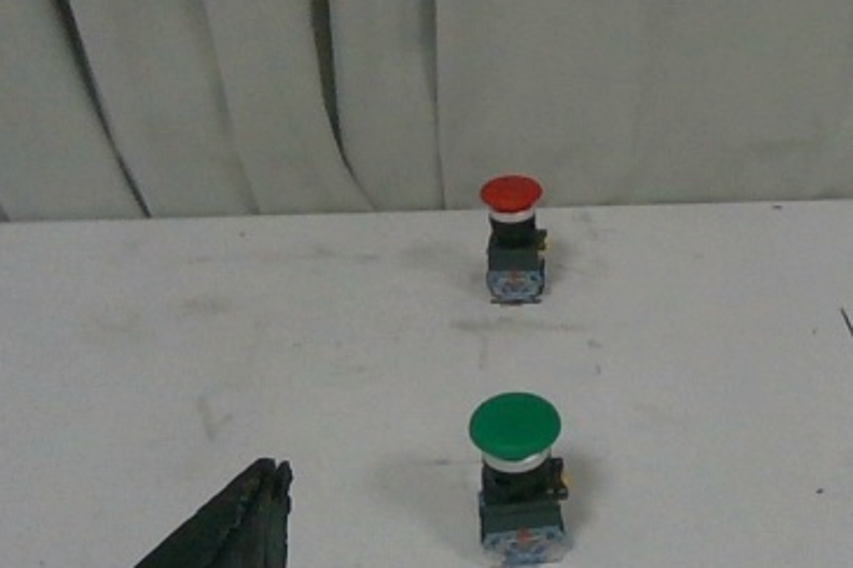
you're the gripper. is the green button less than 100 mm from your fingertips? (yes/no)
No.
